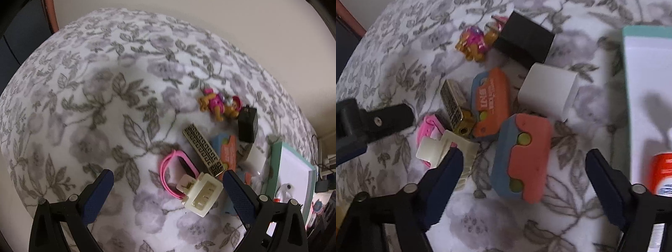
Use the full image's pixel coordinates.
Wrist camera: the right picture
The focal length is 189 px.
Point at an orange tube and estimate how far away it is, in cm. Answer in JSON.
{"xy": [666, 171], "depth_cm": 9.8}
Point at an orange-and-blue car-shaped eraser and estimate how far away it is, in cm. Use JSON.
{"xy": [523, 158], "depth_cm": 13.5}
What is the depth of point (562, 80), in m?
0.151
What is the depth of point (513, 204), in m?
0.142
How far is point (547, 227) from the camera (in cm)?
12.6
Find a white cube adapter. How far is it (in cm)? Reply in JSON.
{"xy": [549, 94], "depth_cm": 14.9}
